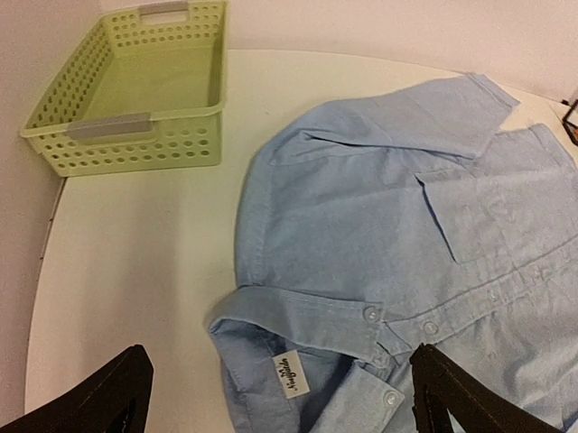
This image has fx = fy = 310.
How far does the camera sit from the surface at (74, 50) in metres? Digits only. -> 0.297
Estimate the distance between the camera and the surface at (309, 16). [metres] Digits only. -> 0.432
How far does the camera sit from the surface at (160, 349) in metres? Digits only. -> 0.210
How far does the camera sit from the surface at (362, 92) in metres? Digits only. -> 0.411
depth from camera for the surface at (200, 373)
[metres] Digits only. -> 0.203
